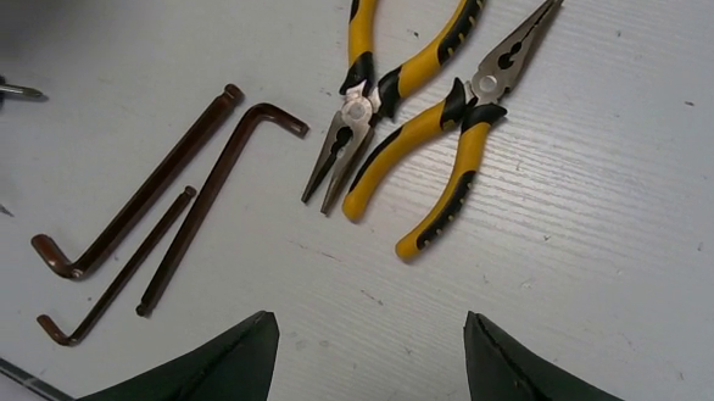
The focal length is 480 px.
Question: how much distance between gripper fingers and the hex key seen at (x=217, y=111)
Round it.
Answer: My estimate: 21 cm.

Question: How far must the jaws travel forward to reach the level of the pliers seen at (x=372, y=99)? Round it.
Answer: Close to 17 cm.

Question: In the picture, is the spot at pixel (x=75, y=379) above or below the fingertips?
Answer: The spot at pixel (x=75, y=379) appears below the fingertips in the picture.

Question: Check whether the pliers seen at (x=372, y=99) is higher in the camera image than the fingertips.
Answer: Yes.

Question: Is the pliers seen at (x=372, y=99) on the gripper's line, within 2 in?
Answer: Yes

